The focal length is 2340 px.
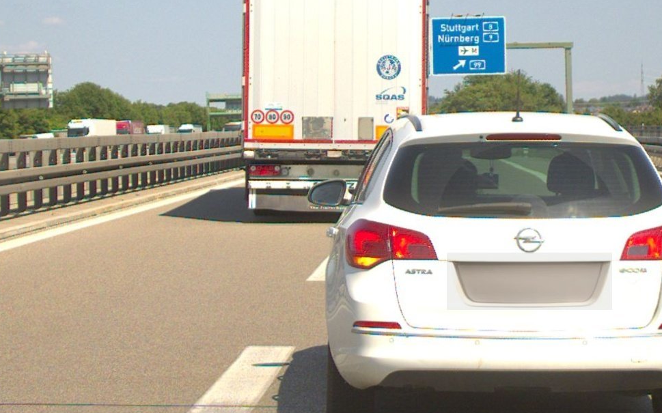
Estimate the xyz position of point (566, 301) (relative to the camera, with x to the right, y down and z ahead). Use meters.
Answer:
(0.95, 0.38, 9.45)

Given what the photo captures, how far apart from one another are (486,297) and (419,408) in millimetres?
530

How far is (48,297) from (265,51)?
1301 cm

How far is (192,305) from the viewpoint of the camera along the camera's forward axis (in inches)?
710

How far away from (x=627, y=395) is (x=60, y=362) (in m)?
5.33

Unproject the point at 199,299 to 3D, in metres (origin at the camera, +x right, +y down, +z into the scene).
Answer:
(-1.05, 0.73, 18.70)

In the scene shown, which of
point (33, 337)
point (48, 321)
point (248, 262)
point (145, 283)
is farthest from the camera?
point (248, 262)

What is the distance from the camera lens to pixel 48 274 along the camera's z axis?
21.2 meters

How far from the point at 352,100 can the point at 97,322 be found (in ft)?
49.8

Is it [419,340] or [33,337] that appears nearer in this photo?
[419,340]

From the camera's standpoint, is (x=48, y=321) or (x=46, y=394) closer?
(x=46, y=394)

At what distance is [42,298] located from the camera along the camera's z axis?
61.1 feet

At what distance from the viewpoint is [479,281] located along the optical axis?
947 centimetres

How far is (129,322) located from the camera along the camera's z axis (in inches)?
651

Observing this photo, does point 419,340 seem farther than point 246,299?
No

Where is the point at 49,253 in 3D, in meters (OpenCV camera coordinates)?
(-2.93, 0.49, 24.39)

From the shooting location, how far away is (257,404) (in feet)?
39.2

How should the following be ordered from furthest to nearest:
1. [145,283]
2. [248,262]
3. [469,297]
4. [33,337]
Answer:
1. [248,262]
2. [145,283]
3. [33,337]
4. [469,297]

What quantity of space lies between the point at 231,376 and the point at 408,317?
3475 millimetres

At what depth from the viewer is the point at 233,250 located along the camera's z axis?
24.8 m

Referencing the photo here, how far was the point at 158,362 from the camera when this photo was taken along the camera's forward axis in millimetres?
13964

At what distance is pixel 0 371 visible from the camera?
44.2 ft

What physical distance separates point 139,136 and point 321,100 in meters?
11.5
